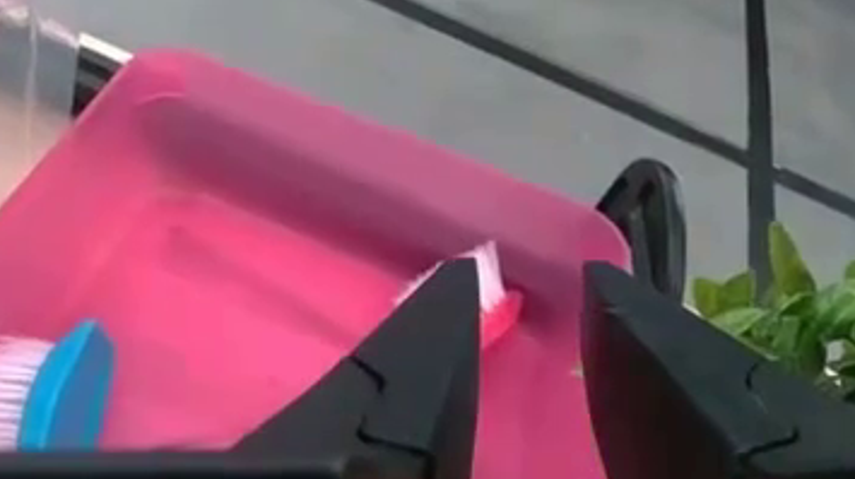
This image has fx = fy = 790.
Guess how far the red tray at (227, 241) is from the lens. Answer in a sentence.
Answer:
The scene depth at the red tray at (227, 241) is 31.2 cm.
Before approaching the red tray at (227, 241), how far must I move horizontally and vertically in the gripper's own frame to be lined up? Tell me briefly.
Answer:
Go 10.1 cm left and 8.5 cm down.
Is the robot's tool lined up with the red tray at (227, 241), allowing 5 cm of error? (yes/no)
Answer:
No.
